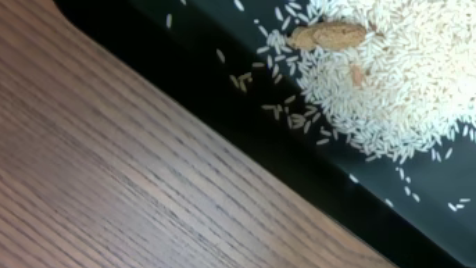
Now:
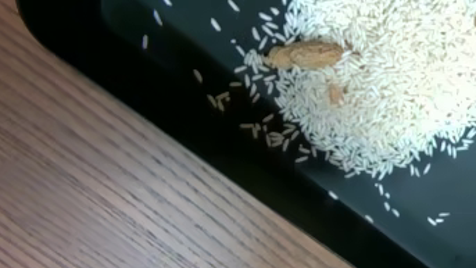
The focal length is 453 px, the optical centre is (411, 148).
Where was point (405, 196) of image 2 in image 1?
[426, 181]
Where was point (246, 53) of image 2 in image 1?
[269, 33]
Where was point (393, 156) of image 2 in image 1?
[414, 140]
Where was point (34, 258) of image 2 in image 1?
[60, 235]
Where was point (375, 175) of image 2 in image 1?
[396, 159]
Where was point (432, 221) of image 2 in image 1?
[452, 207]
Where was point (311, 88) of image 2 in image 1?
[334, 69]
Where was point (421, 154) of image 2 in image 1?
[442, 139]
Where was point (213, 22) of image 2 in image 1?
[236, 2]
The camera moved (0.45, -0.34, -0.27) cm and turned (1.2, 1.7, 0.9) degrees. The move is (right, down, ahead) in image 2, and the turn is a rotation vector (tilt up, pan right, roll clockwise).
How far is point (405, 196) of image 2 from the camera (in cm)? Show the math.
In image 1: (426, 181)
Lens distortion: small
Corrected for the turn = (426, 181) rotated by (-1.2, -1.7, -0.9) degrees = (413, 190)
Parallax in x = 413 − 405 = 8 px, too small to triangulate
Depth by eye ≈ 25.5 cm
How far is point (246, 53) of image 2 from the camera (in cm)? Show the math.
In image 1: (269, 33)
Lens distortion: small
Corrected for the turn = (269, 33) rotated by (-1.2, -1.7, -0.9) degrees = (253, 44)
Parallax in y = 44 − 53 = -9 px, too small to triangulate
Depth by eye ≈ 22.1 cm
